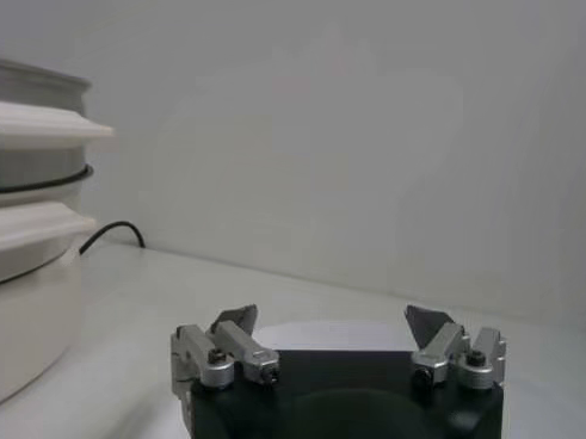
Estimate the true distance between the spot at pixel (263,62) and the spot at pixel (284,249). Tell me briefly.
Answer:
Estimated: 9.9 inches.
What's the range from the camera to the spot at pixel (213,94)? Tell me briefly.
Answer:
Around 21.2 inches.
I'd like the distance from the camera to the spot at pixel (553,277). Tell me briefly.
Answer:
Approximately 18.5 inches.
Please identify which of the spot at pixel (497,247) and the spot at pixel (284,249) is nearest the camera. Tell me briefly.
Answer:
The spot at pixel (497,247) is nearer the lens.
